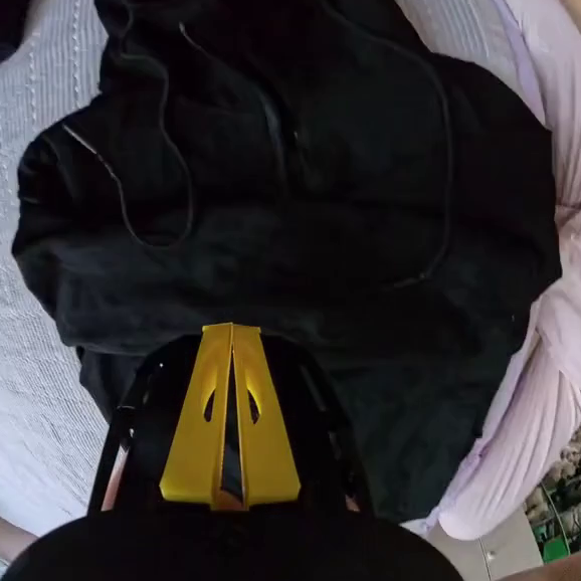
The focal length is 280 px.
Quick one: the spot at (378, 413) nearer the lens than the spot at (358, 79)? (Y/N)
N.
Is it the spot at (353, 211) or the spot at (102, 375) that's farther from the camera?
spot at (102, 375)
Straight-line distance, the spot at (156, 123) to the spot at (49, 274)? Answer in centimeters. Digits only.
19.7
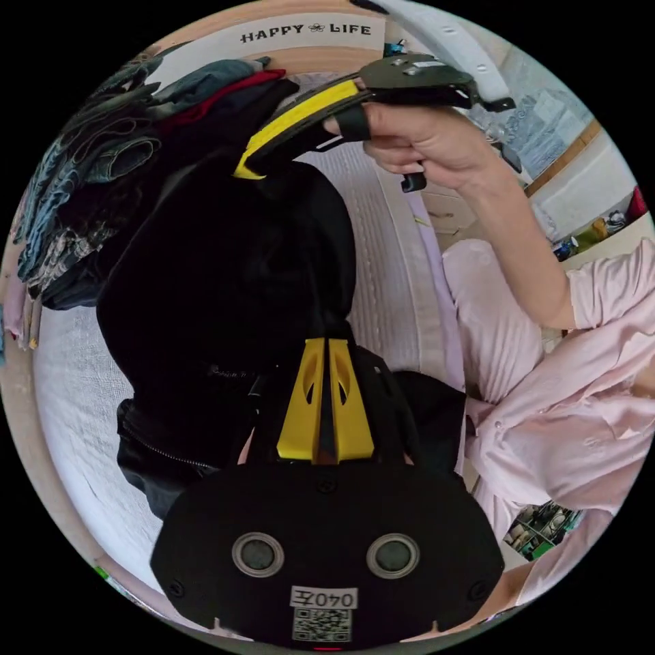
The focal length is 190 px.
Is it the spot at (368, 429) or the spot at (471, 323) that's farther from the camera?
spot at (471, 323)
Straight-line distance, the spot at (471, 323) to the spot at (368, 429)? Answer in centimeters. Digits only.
33.2
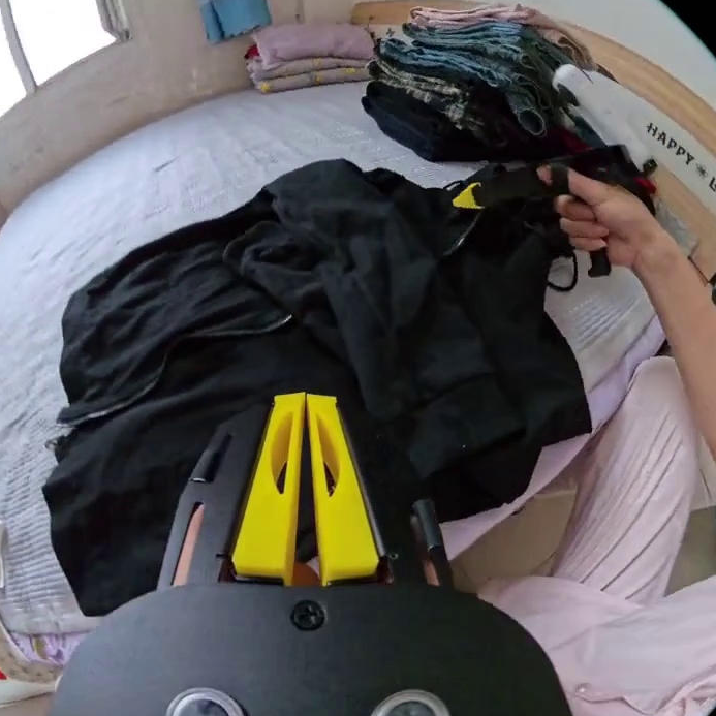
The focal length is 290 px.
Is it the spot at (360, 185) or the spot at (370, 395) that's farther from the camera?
spot at (360, 185)
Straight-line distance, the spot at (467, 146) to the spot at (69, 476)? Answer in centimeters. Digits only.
105.4
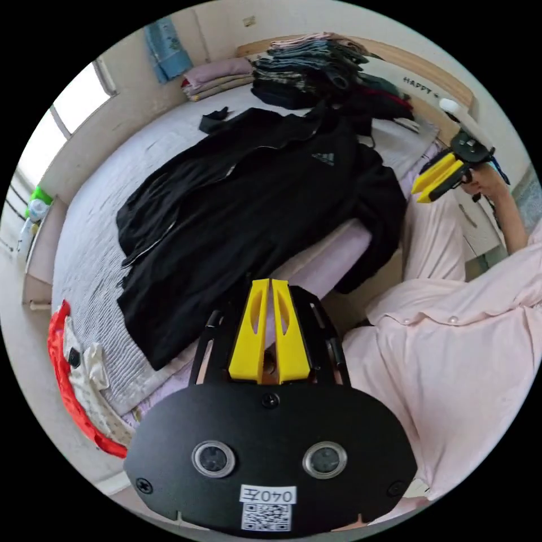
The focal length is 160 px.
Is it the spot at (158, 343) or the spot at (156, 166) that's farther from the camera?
spot at (156, 166)
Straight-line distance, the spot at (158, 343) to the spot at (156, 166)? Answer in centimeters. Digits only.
68.8
